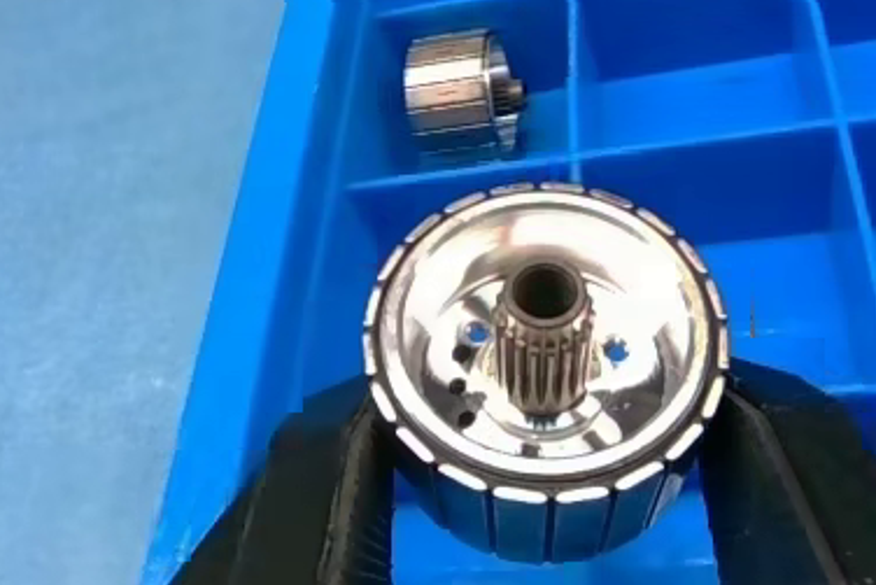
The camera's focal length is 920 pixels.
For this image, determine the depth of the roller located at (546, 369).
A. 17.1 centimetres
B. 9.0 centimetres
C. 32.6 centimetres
B
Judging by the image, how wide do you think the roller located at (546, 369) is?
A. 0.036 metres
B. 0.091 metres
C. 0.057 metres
A
